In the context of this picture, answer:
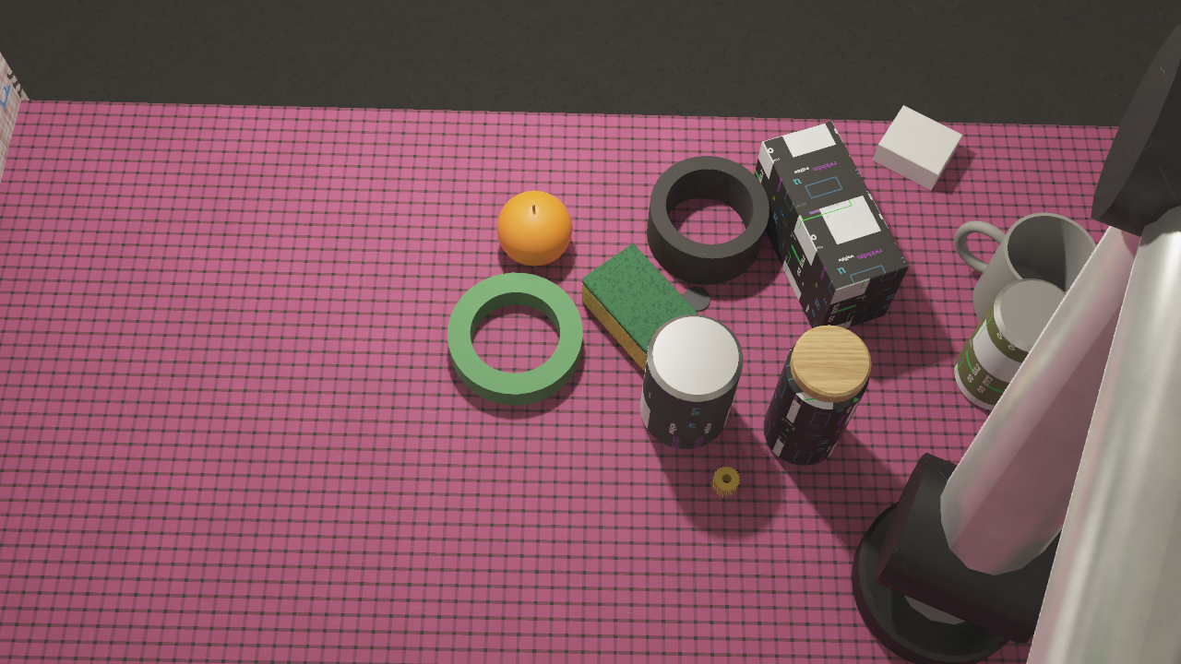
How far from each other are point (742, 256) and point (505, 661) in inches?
15.44

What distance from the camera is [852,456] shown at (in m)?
1.094

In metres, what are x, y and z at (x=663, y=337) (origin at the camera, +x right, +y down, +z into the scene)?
(0.057, 0.005, 1.016)

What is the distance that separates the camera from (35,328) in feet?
3.708

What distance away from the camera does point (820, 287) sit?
3.580 feet

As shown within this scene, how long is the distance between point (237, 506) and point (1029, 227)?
695 millimetres

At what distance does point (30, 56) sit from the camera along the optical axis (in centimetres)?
214.2

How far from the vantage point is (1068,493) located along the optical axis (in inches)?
31.97

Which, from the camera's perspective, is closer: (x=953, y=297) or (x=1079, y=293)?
(x=1079, y=293)

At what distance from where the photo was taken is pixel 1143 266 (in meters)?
0.610

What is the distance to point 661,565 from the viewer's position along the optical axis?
3.445 feet

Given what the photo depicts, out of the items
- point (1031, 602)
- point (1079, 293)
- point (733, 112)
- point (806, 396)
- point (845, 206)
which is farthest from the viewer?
point (733, 112)

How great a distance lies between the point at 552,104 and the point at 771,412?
116.9 centimetres

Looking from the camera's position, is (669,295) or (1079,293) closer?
(1079,293)

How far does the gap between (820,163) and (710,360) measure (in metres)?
0.219

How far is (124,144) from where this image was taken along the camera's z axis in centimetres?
121.3

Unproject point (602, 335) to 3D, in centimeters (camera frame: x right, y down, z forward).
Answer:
(1.0, 0.3, 113.8)
